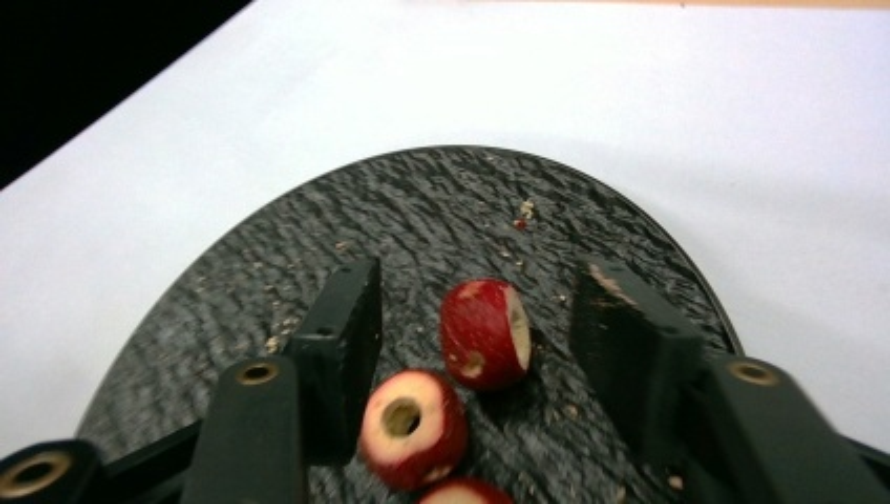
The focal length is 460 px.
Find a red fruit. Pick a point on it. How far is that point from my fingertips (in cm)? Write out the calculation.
Where the fingertips would meet: at (480, 278), depth ≈ 11.2 cm
Red fruit: at (412, 439), depth ≈ 11.6 cm
Ahead = object depth - fingertip depth = 11.6 - 11.2 = 0.4 cm
Right of the fingertips ≈ -1.7 cm
Down from the fingertips ≈ 4.2 cm
Total distance = √(ahead² + right² + down²) = √(0.4² + (-1.7)² + 4.2²) = 4.5 cm
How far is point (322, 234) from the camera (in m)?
0.192
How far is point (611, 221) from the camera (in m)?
0.146
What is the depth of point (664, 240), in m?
0.135
